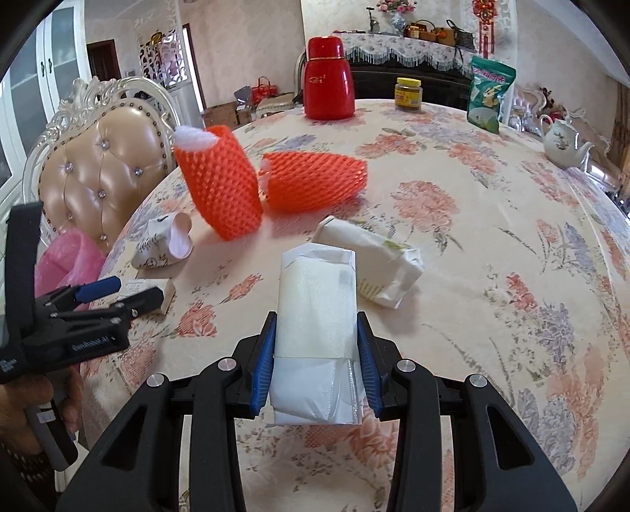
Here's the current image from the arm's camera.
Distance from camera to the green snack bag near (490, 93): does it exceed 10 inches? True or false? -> True.
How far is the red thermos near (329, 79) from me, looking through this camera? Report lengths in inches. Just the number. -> 19
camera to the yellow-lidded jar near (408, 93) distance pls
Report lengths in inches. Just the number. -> 23
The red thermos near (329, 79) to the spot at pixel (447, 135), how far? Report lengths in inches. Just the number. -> 13
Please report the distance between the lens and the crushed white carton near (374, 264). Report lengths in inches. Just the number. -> 7
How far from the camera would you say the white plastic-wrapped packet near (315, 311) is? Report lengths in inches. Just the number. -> 4
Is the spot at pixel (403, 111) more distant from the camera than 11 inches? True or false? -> True.
